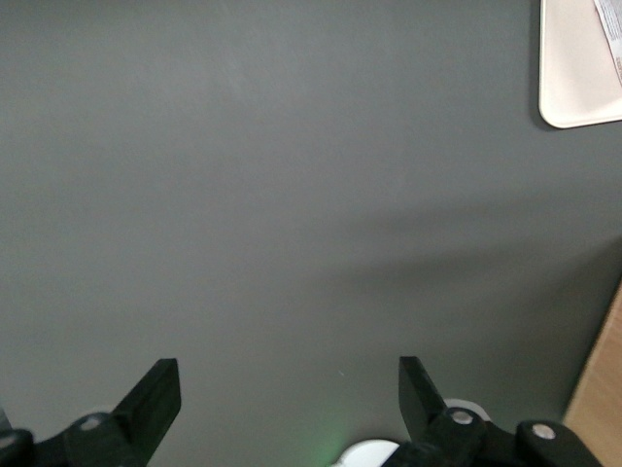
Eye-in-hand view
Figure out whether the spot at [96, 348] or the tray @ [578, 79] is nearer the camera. the tray @ [578, 79]
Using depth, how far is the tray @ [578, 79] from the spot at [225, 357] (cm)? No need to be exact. approximately 66 cm
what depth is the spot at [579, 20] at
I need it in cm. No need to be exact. approximately 47 cm
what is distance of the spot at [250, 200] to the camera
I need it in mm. approximately 556 mm
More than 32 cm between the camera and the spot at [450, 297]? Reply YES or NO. YES
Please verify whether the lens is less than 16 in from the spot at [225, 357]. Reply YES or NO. NO
